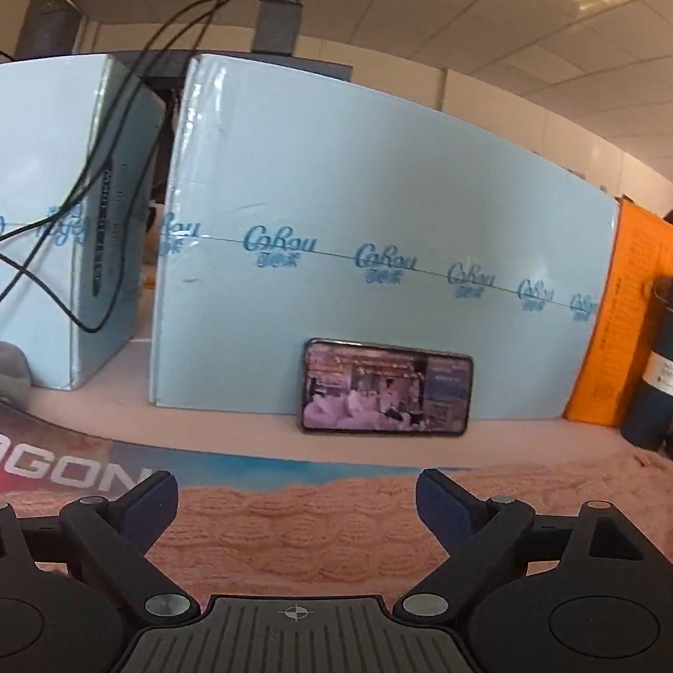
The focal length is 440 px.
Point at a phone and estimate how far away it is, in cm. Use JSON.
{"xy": [385, 387], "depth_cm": 36.6}
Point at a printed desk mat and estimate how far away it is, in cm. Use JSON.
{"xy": [20, 453], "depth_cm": 23.9}
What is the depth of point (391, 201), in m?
0.33
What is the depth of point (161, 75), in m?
0.32
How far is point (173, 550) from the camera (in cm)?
19.1
